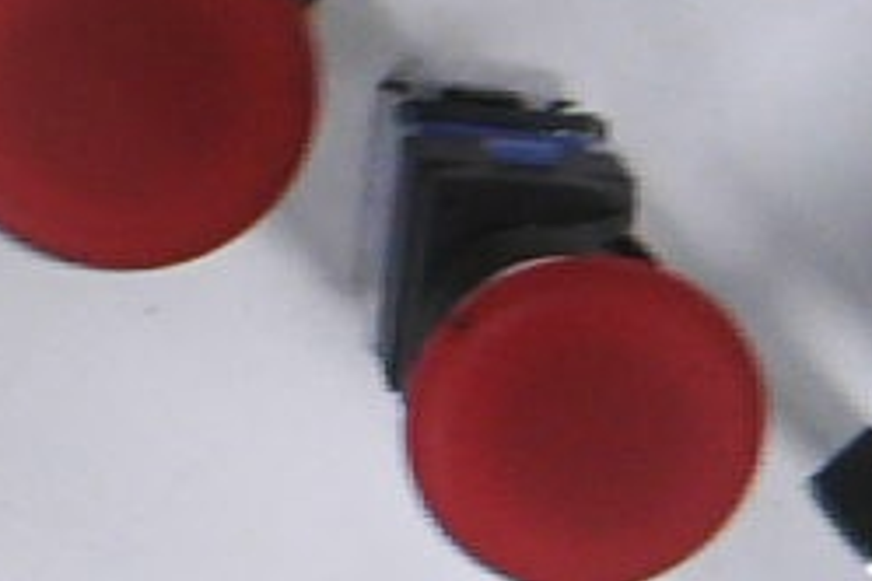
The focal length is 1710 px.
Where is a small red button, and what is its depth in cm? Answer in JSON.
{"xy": [590, 397], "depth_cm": 17.6}
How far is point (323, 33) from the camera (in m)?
0.238
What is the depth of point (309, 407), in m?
0.256
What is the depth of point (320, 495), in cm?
26.1
